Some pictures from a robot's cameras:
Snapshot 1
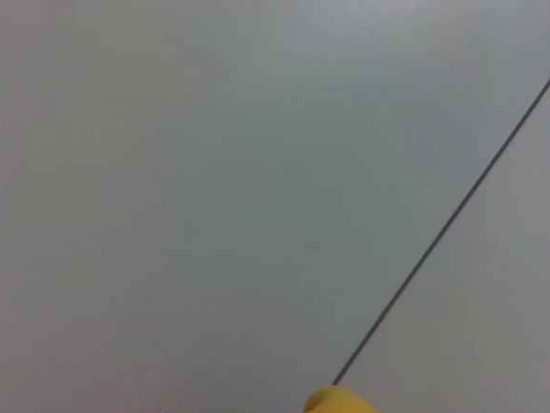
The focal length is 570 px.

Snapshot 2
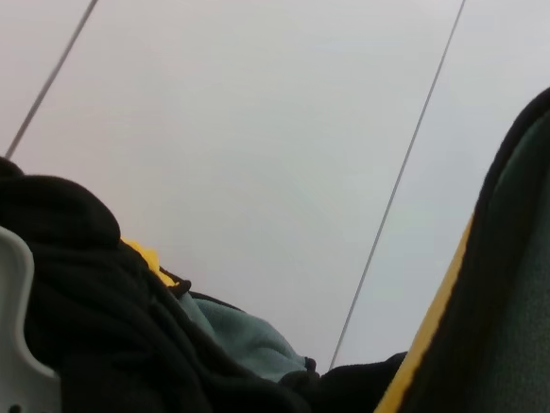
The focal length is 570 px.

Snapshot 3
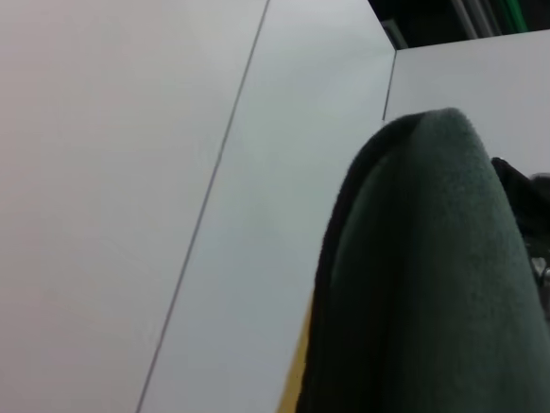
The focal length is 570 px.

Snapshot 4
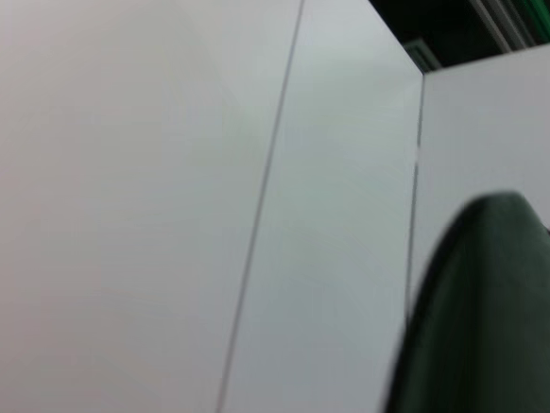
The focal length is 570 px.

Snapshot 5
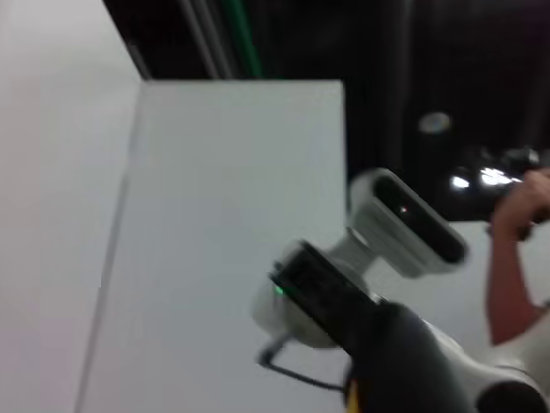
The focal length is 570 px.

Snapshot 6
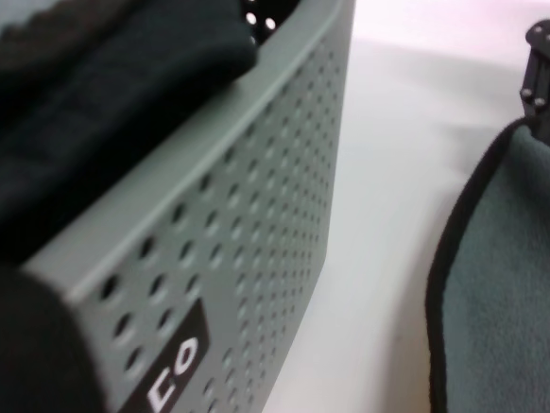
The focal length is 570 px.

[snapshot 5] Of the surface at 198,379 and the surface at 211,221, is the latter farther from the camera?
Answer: yes
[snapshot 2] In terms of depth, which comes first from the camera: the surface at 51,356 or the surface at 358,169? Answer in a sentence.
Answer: The surface at 51,356 and the surface at 358,169 differ in depth, and the closer of them is the surface at 51,356.
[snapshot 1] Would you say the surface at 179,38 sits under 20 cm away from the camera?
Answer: no
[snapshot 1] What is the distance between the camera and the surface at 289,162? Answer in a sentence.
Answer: The scene depth at the surface at 289,162 is 43 cm.
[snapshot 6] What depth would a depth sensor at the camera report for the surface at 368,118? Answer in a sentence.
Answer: Measured from the camera, the surface at 368,118 is 49 cm away.
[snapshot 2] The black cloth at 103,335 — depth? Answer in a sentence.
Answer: The depth of the black cloth at 103,335 is 21 cm.
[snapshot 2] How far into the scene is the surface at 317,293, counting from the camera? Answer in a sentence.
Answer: From where the picture was taken, the surface at 317,293 is about 59 cm away.
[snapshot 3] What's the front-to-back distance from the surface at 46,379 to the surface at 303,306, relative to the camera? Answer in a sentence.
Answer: The depth offset of the surface at 303,306 relative to the surface at 46,379 is 32 cm.
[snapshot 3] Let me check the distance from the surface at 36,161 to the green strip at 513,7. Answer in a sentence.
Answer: The 3D distance between the surface at 36,161 and the green strip at 513,7 comes to 191 cm.
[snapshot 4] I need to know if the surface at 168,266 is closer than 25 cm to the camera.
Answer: no
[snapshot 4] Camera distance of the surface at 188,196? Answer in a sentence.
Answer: The z-distance from the camera to the surface at 188,196 is 63 cm.
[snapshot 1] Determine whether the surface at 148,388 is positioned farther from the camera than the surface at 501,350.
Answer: no
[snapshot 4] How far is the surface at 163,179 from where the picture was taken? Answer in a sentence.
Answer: Along the camera's viewing axis, the surface at 163,179 is 60 cm out.
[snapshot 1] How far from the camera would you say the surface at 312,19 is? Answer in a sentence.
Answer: Measured from the camera, the surface at 312,19 is 46 cm away.
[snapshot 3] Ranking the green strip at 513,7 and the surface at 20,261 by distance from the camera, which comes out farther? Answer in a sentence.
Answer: Of the green strip at 513,7 and the surface at 20,261, the one sitting further away is the green strip at 513,7.
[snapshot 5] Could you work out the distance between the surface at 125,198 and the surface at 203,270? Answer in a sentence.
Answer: The 3D distance between the surface at 125,198 and the surface at 203,270 comes to 18 cm.
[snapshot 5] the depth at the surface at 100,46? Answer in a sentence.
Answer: Measured from the camera, the surface at 100,46 is 89 cm away.
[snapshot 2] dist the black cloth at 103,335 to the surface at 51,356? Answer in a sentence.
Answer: The actual distance between the black cloth at 103,335 and the surface at 51,356 is close to 2 cm.
